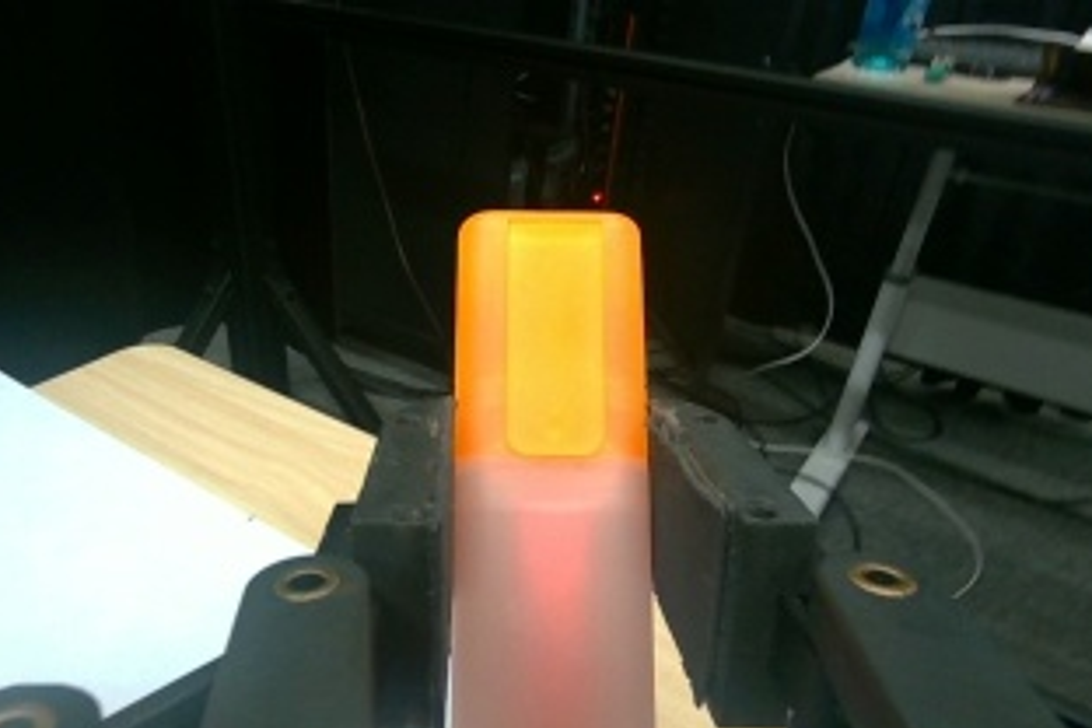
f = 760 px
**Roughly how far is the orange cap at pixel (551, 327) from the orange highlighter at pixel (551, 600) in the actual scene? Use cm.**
3.3 centimetres

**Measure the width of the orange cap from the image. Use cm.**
2.3 centimetres

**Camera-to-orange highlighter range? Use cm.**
8.6 centimetres

